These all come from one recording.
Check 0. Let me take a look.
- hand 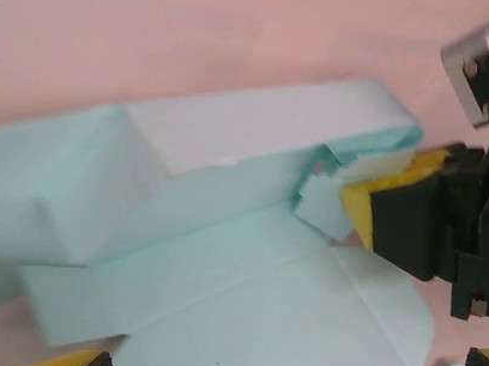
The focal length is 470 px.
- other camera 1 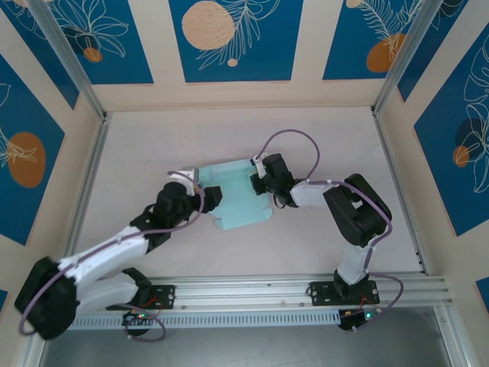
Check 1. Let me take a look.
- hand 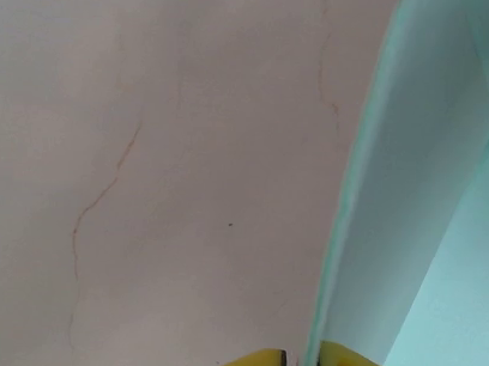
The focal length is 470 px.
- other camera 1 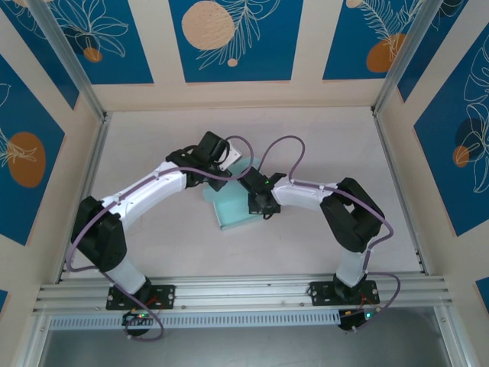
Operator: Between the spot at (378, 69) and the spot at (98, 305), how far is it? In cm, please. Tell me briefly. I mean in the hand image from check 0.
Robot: A string stretched from the spot at (98, 305) to the spot at (378, 69) would measure 34.6 cm.
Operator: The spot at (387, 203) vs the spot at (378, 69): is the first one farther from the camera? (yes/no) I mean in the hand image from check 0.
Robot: No
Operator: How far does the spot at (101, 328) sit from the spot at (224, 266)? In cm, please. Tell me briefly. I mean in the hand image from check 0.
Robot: The distance separating the spot at (224, 266) and the spot at (101, 328) is roughly 7.5 cm.
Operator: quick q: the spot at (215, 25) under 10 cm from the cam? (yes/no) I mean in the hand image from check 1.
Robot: No
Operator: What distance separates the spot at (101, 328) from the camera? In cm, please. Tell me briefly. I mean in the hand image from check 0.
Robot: From where the picture was taken, the spot at (101, 328) is about 23.0 cm away.
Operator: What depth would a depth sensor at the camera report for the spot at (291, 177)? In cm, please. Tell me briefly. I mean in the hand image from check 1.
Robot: The depth of the spot at (291, 177) is 24.1 cm.
